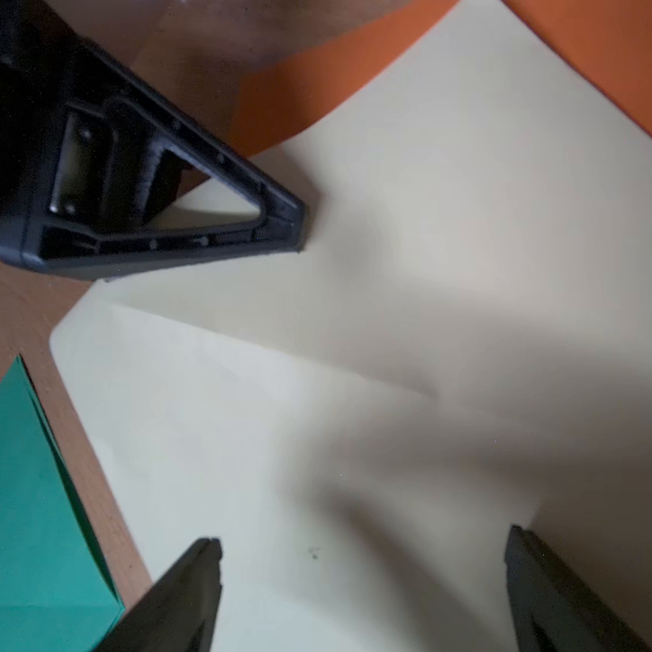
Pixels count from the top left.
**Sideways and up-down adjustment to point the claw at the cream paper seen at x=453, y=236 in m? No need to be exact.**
right: 0.03 / up: 0.06

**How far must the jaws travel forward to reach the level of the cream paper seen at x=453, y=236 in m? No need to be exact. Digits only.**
0.06

